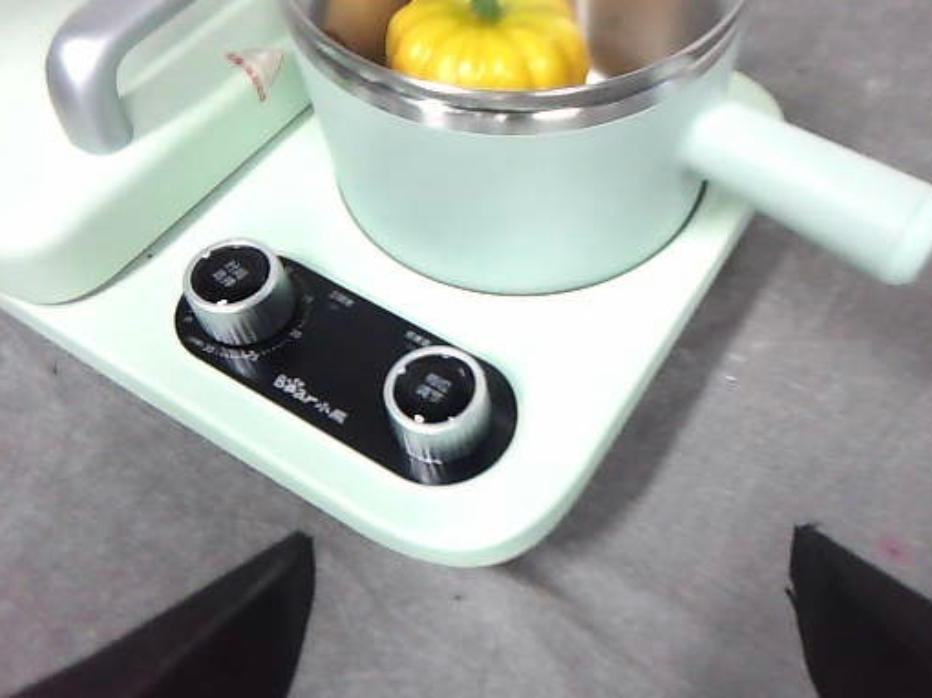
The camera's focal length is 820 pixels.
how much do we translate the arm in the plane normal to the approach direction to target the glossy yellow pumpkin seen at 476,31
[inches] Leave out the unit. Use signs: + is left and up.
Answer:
1.1, 2.9
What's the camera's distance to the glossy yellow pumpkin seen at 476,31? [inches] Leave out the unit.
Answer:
12.2
